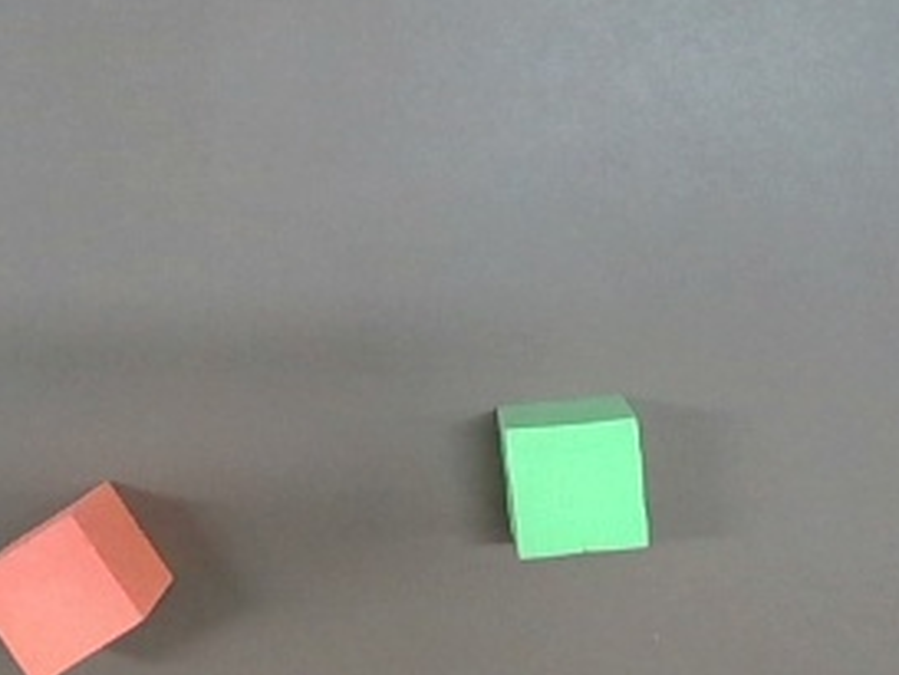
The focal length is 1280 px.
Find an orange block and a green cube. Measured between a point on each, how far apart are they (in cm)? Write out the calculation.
Orange block: pixel (83, 574), depth ≈ 57.6 cm
Green cube: pixel (574, 456), depth ≈ 56.1 cm
Difference across the image ≈ 22.8 cm
Depth difference = 57.6 - 56.1 = 1.5 cm
Distance = √(difference across the image² + depth difference²) = √(22.8² + 1.5²) = 22.8 cm
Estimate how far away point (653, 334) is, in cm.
61.3
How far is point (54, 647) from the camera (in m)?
0.580
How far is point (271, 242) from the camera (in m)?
0.610
